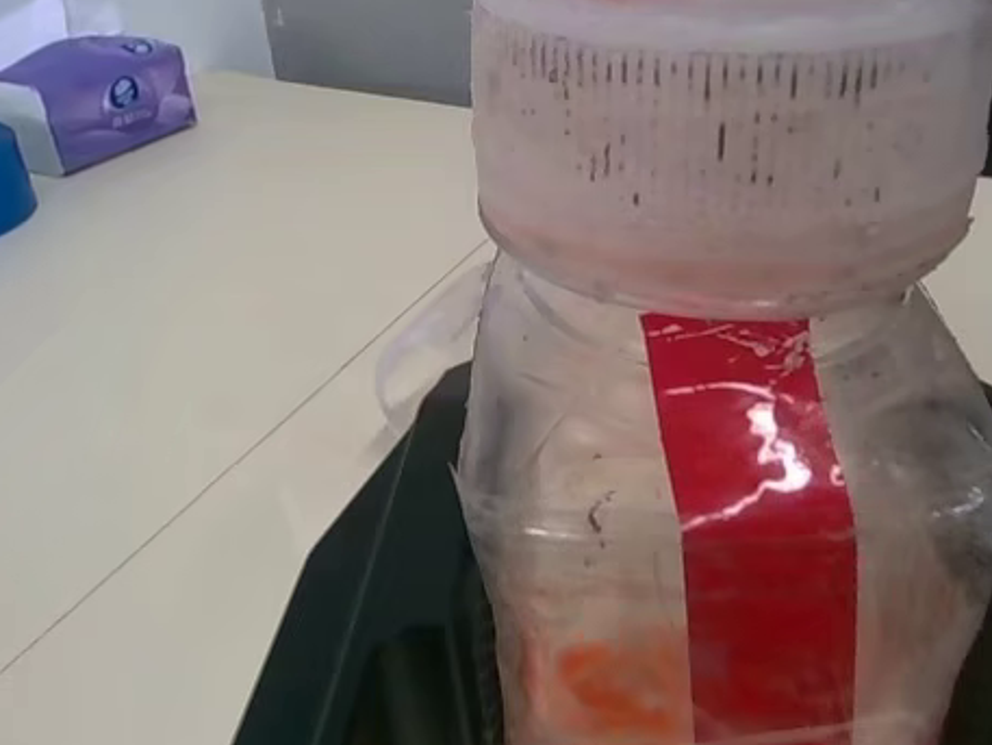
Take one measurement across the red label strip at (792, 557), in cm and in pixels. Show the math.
True size ≈ 1.1 cm
Opposite edges: (684, 570), (856, 550)
Size in pixels = √((856 - 684)² + (570 - 550)²) = 173 px
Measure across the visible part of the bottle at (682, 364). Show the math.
True size ≈ 4.0 cm
Opposite edges: (474, 364), (967, 364)
Size in pixels = 967 - 474 = 493 px
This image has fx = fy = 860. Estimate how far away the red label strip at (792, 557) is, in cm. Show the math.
Depth = focal length · true size / size in pixels = 860 · 1.1 / 173 = 5.5 cm
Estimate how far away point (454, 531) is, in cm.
6.4
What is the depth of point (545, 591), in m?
0.060
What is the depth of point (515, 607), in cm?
6.2
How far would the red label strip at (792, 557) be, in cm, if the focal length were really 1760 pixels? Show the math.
Depth = focal length · true size / size in pixels = 1760 · 1.1 / 173 = 11.2 cm
